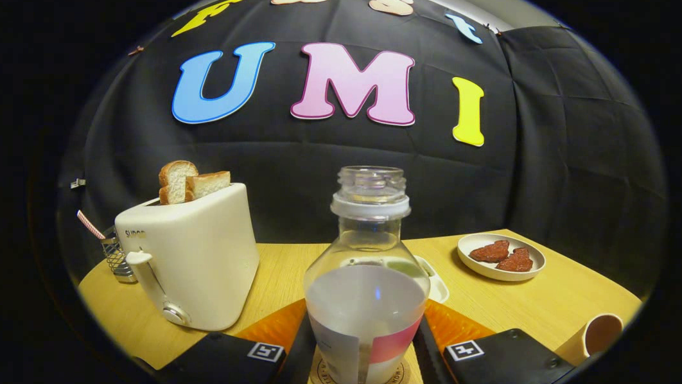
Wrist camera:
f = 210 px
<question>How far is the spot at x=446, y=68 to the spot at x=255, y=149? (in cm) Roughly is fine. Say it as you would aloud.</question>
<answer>Seventy centimetres.</answer>
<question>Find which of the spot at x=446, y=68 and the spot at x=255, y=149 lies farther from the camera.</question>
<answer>The spot at x=446, y=68.</answer>
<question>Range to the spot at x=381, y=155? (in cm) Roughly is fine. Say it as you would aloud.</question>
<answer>Fifty-four centimetres.</answer>
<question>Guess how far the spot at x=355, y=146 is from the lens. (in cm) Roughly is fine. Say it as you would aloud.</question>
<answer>Fifty-two centimetres.</answer>
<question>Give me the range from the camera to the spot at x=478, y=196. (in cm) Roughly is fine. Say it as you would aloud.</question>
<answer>Sixty-six centimetres.</answer>
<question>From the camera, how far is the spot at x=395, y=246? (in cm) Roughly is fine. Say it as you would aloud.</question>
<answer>Nine centimetres.</answer>
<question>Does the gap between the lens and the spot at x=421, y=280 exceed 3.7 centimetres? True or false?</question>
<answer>True.</answer>
